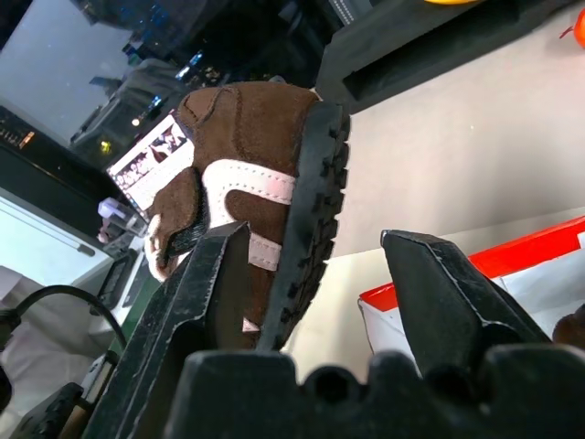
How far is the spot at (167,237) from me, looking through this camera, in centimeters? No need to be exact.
Somewhere near 14 centimeters.
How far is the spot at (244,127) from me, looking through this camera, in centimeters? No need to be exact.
Somewhere near 13 centimeters.
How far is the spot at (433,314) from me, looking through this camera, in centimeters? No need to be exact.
Somewhere near 8 centimeters.
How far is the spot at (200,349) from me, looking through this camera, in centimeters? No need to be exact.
Somewhere near 6 centimeters.
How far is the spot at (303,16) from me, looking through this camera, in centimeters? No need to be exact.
Somewhere near 85 centimeters.
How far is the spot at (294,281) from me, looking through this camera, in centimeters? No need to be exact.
Somewhere near 13 centimeters.
